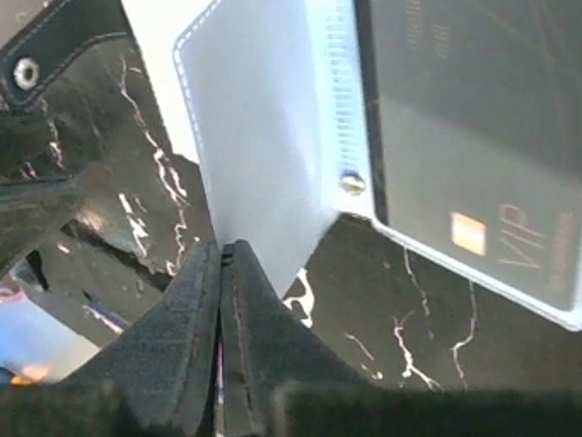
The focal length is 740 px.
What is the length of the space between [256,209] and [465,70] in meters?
0.055

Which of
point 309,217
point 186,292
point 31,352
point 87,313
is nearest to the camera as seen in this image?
point 186,292

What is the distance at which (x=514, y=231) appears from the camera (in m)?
0.170

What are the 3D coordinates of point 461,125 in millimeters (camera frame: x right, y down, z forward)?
(36, -20, 159)

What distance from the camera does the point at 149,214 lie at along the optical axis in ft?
1.037

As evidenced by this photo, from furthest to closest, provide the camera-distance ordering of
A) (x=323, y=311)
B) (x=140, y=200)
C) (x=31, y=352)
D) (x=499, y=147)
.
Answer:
(x=31, y=352) → (x=140, y=200) → (x=323, y=311) → (x=499, y=147)

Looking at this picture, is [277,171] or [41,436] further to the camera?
[277,171]

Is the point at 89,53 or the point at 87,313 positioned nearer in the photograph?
the point at 89,53

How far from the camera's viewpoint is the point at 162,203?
11.85 inches

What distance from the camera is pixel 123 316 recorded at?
44.1 centimetres

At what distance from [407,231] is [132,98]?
0.118 metres

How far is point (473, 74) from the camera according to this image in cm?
14.8

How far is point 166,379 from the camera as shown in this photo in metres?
0.079

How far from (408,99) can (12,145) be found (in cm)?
12.0

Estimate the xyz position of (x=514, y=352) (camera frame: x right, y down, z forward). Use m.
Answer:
(0.063, 0.037, 0.219)

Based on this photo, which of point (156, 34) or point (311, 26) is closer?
point (311, 26)

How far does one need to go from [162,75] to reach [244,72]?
0.258 feet

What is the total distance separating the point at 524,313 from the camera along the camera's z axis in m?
0.205

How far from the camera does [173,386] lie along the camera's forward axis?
76 mm

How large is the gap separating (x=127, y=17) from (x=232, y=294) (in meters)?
0.132

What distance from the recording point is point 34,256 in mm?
469

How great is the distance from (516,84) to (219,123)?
0.058 m

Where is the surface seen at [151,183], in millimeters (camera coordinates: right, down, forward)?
(-57, -14, 296)
